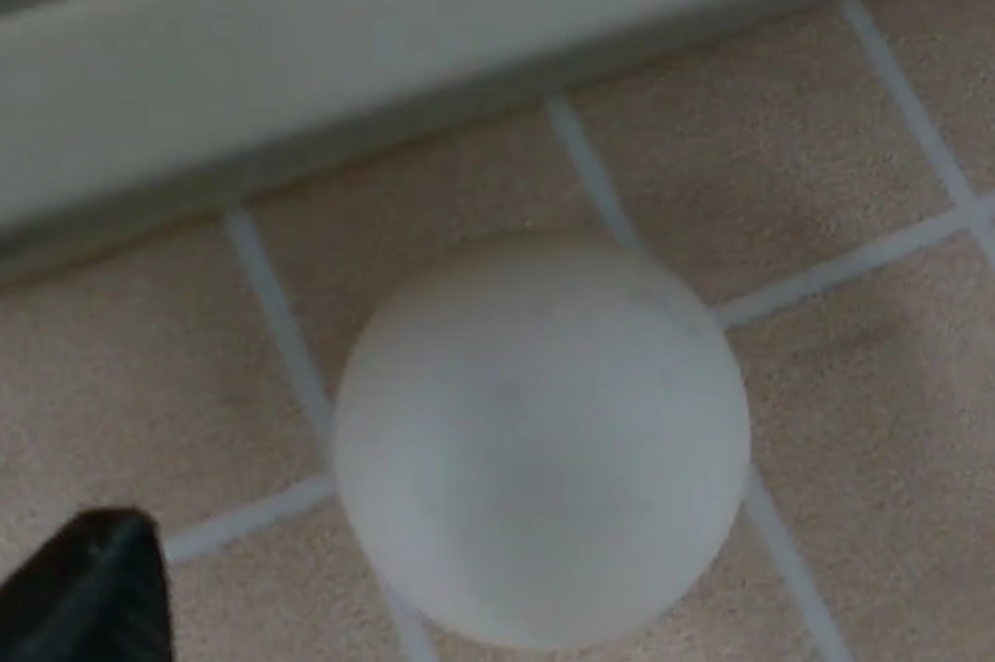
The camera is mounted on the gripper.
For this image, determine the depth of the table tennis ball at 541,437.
6.1 in
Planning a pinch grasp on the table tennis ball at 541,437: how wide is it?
1.5 in
